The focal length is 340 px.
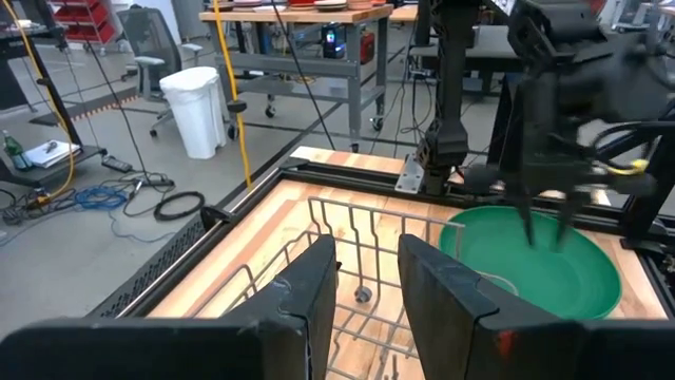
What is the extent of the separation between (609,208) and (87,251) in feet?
7.977

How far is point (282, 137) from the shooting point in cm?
337.1

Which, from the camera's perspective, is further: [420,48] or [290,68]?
[290,68]

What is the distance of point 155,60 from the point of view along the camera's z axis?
308.6cm

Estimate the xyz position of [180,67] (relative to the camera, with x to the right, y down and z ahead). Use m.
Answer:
(-1.530, -1.212, 3.256)

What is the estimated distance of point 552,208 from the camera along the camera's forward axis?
71.0 cm

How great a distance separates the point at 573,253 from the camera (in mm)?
551

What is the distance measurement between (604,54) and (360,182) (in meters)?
0.564

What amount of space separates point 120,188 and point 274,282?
9.891ft

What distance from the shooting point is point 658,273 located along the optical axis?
562 millimetres

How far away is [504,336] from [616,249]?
0.743 meters

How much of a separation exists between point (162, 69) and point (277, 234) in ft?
10.255

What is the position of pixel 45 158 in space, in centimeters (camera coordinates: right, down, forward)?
(-224.2, -26.4, 257.3)

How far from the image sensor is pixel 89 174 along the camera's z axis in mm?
2766

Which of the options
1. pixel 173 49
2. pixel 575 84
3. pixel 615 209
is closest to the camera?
pixel 575 84

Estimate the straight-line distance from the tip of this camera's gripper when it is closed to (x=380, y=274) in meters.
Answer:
0.500

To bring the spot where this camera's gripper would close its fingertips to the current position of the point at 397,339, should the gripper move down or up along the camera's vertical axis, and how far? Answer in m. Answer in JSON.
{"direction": "down", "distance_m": 0.187}

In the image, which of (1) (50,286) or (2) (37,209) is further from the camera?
(2) (37,209)

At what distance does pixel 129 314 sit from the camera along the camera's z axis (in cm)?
51.9

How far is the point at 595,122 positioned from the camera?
0.346 meters

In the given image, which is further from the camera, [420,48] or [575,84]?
[420,48]

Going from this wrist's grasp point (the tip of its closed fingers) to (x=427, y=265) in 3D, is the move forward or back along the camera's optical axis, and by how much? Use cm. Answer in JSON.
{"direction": "back", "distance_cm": 2.7}

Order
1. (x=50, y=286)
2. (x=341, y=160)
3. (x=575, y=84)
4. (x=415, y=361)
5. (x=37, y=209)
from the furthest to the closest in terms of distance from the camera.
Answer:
1. (x=37, y=209)
2. (x=50, y=286)
3. (x=341, y=160)
4. (x=415, y=361)
5. (x=575, y=84)

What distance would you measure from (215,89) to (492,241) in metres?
2.777

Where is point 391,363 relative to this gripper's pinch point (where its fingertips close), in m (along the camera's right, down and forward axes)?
(0.058, 0.205, 0.340)

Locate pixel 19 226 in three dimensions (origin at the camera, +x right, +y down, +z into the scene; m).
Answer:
(-2.087, 0.214, 2.200)

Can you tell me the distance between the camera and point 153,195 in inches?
98.56
